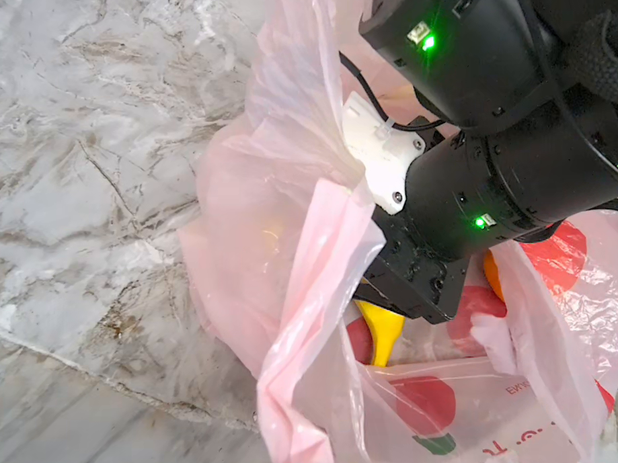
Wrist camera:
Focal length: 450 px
Which sits further from the lens, the surface at (9, 367) or the surface at (540, 214)?
the surface at (9, 367)

Estimate depth: the surface at (481, 15). Give it in cm.
14.2 centimeters

Work out how far the surface at (200, 30) is from the surface at (481, 15). Give it in cm.
38.8 centimeters

please estimate depth for the surface at (405, 277)
Give it in cm.
22.4 centimeters

What's the z-distance of the surface at (200, 30) from the camera? Give it in cm.
47.2 centimeters

depth of the surface at (603, 443)
Give it in cm.
29.3 centimeters

depth of the surface at (604, 100)
Give it in cm.
15.4 centimeters

